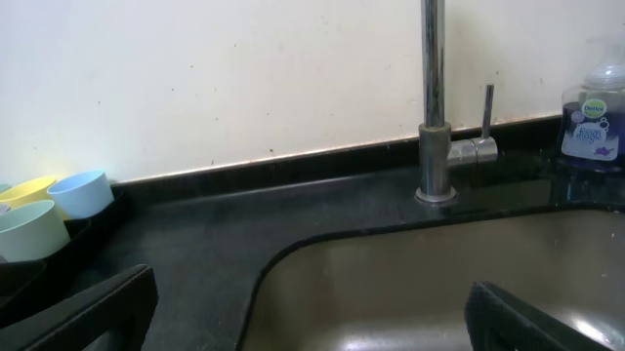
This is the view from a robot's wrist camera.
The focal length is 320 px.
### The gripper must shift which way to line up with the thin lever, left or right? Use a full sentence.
For alignment with the thin lever, the direction of travel is right.

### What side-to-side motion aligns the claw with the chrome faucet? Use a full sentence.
The TCP must translate sideways to align with the chrome faucet, by 15.8 cm right.

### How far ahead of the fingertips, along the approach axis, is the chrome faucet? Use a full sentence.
Only counting the approach direction, the chrome faucet is forward of the fingertip plane by 29.3 cm.

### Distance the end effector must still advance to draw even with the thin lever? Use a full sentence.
The fingertips would draw even with the thin lever after a forward move of 30.5 cm.

